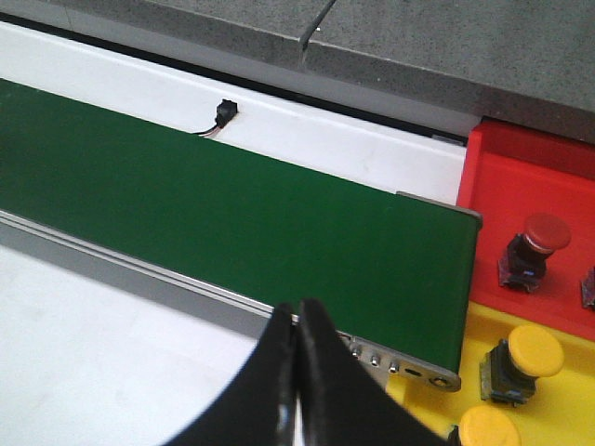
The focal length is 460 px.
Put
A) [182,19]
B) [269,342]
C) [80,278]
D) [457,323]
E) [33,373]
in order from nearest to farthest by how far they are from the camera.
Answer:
[269,342]
[457,323]
[33,373]
[80,278]
[182,19]

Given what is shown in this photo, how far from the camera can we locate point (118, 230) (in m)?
0.387

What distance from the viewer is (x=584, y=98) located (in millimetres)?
484

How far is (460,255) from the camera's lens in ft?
1.252

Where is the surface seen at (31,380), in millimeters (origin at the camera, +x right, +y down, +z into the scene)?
(-212, 136, 372)

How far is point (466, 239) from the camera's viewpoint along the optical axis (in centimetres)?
39.2

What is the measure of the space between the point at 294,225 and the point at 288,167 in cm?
6.9

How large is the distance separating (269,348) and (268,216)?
31.3 cm

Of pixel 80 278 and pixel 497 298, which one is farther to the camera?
pixel 80 278

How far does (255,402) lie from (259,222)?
12.86 inches

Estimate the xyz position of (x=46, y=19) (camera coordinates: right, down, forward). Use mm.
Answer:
(-367, -285, 684)

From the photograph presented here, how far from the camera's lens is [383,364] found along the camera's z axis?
0.332m

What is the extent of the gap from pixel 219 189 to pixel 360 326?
17.7cm

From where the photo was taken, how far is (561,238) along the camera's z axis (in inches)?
15.10

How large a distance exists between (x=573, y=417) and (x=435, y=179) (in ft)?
0.875

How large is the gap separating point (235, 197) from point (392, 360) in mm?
191

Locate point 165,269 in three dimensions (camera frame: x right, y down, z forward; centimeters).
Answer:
(-10.2, 4.6, 36.4)

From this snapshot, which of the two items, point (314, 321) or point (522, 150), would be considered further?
point (522, 150)

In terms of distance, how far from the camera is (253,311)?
35.2 centimetres

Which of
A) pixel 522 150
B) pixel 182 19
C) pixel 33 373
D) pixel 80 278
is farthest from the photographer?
pixel 182 19

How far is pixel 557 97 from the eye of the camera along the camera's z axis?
0.484 meters

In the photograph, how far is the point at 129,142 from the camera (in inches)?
17.89

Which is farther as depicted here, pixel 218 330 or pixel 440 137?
pixel 440 137
